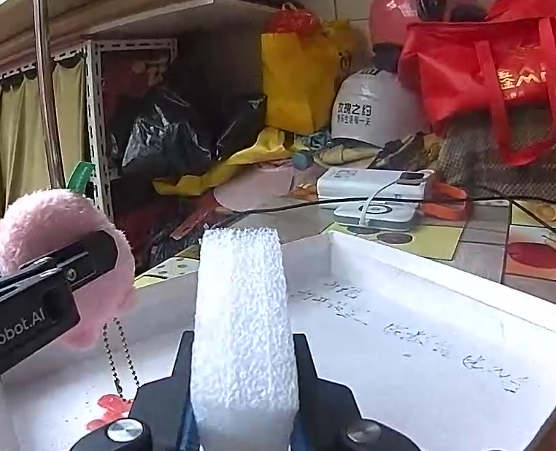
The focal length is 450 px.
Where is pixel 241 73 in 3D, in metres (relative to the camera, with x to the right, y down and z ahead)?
(-0.098, -0.432, 1.230)

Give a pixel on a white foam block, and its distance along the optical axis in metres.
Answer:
[246,334], 0.094 metres

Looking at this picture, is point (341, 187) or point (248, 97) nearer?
point (341, 187)

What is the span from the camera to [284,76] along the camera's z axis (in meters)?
0.906

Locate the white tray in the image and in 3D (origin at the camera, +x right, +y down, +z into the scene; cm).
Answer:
[468, 363], at (12.5, 8.9, 26.5)

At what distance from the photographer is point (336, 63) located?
923 millimetres

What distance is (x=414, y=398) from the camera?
0.241 metres

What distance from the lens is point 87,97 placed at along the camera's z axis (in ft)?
3.188

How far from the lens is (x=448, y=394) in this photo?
241mm

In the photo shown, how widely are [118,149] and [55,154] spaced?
0.238 m

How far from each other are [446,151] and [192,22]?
632mm

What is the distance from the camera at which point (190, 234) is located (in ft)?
3.314

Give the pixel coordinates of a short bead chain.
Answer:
(122, 359)

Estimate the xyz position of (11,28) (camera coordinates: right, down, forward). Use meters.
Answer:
(-0.675, -0.515, 0.929)

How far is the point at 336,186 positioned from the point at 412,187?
101 millimetres

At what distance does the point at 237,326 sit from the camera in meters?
0.096

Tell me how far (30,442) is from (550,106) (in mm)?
720

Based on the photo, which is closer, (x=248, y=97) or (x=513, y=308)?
(x=513, y=308)

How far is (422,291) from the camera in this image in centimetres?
33.4

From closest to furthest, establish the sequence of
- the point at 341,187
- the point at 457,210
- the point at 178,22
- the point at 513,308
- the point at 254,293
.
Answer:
the point at 254,293, the point at 513,308, the point at 457,210, the point at 341,187, the point at 178,22
